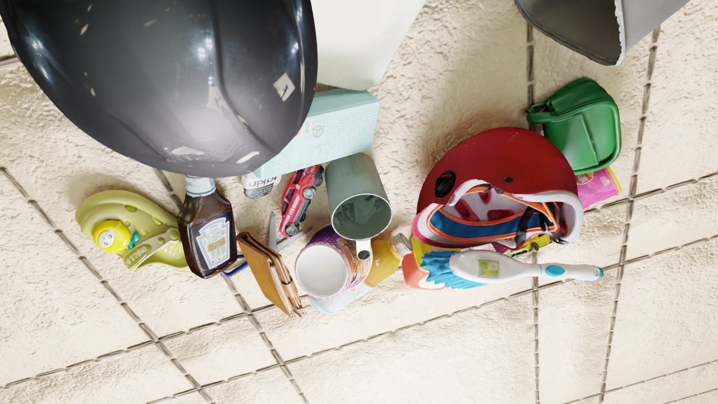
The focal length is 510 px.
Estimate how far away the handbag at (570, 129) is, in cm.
74.8
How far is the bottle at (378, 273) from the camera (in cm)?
85.6
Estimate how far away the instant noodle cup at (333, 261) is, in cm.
77.7
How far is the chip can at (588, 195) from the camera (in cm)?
83.0
